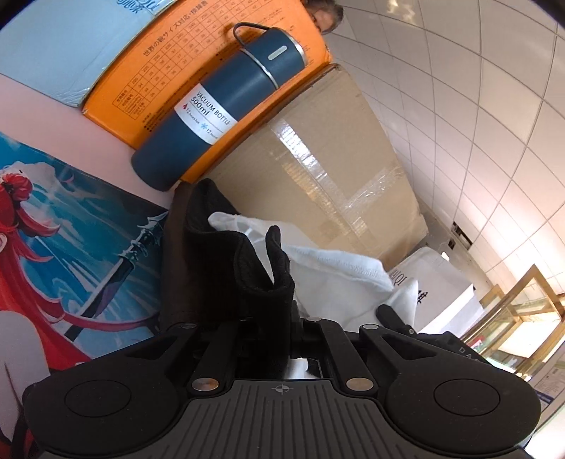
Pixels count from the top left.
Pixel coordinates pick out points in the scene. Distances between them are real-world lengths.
The distance of the spot at pixel (118, 308) from the spot at pixel (472, 142) is about 3.3 m.
Of the spot at pixel (268, 131) and the spot at pixel (118, 308), the one sitting further away is the spot at pixel (268, 131).
Of the spot at pixel (135, 66) and the spot at pixel (471, 129), the one sitting further away is the spot at pixel (471, 129).
Depth-wise, the spot at pixel (495, 227) exceeds the spot at pixel (472, 142) by 0.6 m.
In camera coordinates, the spot at pixel (468, 177) has a depth of 2.8 m.
